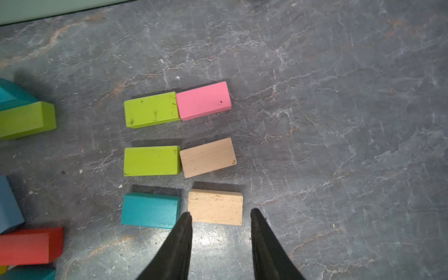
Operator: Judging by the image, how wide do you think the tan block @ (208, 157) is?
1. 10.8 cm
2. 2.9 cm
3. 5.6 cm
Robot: 2
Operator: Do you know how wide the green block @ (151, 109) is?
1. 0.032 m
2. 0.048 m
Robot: 1
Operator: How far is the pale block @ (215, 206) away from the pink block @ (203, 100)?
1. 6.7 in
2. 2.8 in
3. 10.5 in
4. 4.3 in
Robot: 4
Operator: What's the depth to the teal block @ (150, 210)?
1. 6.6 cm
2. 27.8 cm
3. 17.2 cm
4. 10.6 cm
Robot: 3
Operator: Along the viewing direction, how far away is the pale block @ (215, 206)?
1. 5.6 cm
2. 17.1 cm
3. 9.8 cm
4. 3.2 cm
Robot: 2
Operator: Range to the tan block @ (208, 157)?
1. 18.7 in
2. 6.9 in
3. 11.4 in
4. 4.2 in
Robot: 2
